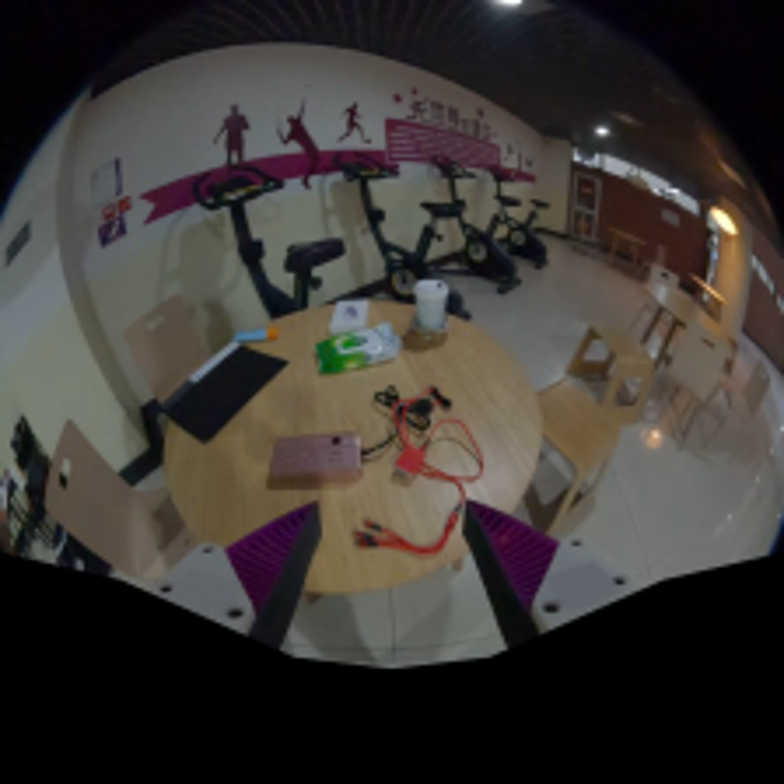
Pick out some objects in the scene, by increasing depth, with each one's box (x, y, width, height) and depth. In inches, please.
- red charging cable: [354, 388, 129, 168]; 16.7 in
- black cable: [360, 385, 74, 73]; 23.8 in
- black folder: [164, 346, 123, 95]; 25.3 in
- green wet wipes pack: [315, 322, 87, 52]; 29.2 in
- white cup: [413, 280, 35, 49]; 29.7 in
- white small box: [329, 301, 39, 35]; 35.7 in
- wooden chair: [525, 378, 95, 150]; 40.2 in
- wooden chair: [126, 294, 84, 108]; 46.6 in
- black exercise bike: [192, 164, 154, 154]; 50.2 in
- wooden chair: [567, 326, 87, 98]; 51.8 in
- black exercise bike: [332, 154, 140, 164]; 87.2 in
- black exercise bike: [434, 154, 88, 140]; 124.9 in
- black exercise bike: [486, 168, 64, 102]; 152.2 in

